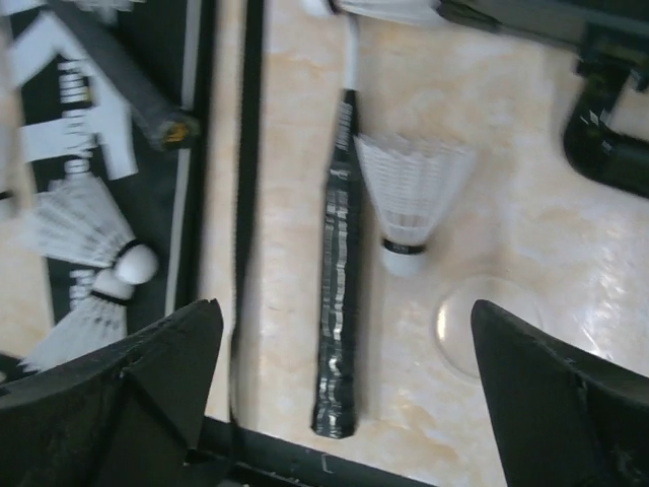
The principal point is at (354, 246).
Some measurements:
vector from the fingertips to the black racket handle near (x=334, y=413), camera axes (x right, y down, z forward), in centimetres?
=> -0.8, 8.2, 12.0
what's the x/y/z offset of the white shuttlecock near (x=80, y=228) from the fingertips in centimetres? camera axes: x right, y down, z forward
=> -17.6, -3.2, 13.7
